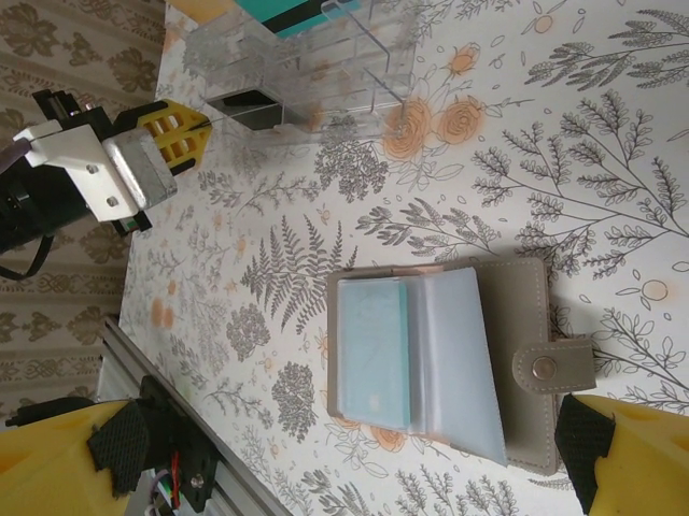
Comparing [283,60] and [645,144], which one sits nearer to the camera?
[645,144]

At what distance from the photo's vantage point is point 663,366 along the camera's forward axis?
0.175 meters

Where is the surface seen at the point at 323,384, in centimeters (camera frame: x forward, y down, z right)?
(32.4, 9.8, -1.9)

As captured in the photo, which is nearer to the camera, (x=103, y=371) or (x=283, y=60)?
(x=283, y=60)

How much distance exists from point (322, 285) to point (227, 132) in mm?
232

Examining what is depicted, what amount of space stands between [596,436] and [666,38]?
0.628 ft

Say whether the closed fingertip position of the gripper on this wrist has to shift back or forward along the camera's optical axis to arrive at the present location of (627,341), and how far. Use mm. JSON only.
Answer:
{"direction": "forward", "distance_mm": 92}

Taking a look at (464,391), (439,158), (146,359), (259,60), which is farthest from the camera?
(146,359)

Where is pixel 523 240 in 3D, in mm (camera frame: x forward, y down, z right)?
(222, -9, 93)

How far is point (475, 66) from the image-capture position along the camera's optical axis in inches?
9.84

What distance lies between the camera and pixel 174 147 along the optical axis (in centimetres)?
30.9

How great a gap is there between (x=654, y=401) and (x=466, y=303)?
0.300 ft

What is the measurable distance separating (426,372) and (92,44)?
68.7cm

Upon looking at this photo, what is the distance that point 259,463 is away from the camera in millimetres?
370

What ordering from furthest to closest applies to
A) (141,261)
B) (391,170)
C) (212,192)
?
(141,261) → (212,192) → (391,170)

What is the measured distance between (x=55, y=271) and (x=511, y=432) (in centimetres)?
69.4

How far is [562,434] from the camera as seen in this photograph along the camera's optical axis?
0.093m

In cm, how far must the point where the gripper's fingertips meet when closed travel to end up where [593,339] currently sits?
15.2

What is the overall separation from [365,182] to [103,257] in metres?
0.569

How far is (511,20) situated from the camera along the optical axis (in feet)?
0.773

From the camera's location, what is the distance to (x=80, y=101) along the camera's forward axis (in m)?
0.624

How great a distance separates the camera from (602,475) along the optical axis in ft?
0.261

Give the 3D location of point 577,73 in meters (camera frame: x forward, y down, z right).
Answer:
(0.209, -0.092, 0.115)

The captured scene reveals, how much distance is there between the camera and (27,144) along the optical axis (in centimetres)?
20.6

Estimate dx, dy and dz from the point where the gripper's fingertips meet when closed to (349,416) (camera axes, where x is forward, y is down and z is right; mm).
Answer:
(187, 71, 0)

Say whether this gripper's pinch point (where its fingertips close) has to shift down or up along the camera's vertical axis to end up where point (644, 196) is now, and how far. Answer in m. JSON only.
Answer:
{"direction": "up", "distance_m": 0.063}

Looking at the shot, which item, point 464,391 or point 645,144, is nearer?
point 645,144
